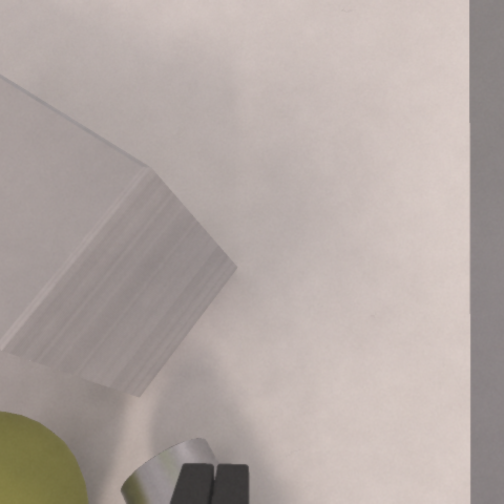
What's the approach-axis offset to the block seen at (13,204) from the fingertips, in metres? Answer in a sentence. Projected onto the approach axis, the distance from the fingertips to the block seen at (13,204) comes to 0.04 metres.
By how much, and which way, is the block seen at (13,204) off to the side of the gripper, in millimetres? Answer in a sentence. Relative to the jaws, the side-to-side position of the block seen at (13,204) is 51 millimetres left.
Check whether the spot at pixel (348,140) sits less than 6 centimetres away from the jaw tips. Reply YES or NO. NO
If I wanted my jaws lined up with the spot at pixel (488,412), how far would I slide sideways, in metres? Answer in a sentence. I need to move sideways to line up with the spot at pixel (488,412), and the move is 0.07 metres right.
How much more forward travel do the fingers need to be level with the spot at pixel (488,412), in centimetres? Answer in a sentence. The remaining forward travel before the fingers are even with the spot at pixel (488,412) is 3 centimetres.
